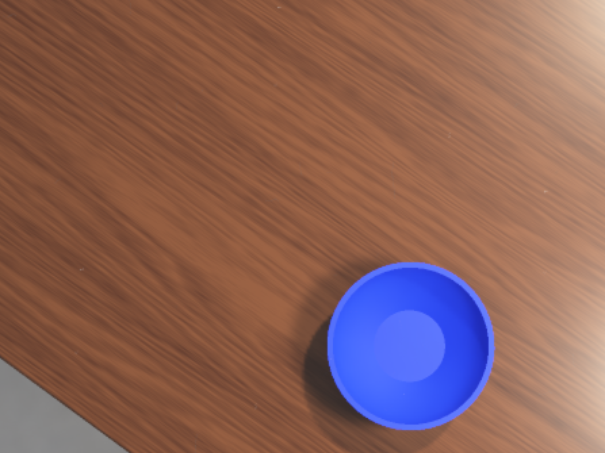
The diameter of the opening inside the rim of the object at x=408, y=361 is 0.113 m.
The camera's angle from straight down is 9°.
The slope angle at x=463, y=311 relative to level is 48°.
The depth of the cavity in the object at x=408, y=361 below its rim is 0.033 m.
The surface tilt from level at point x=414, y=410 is 49°.
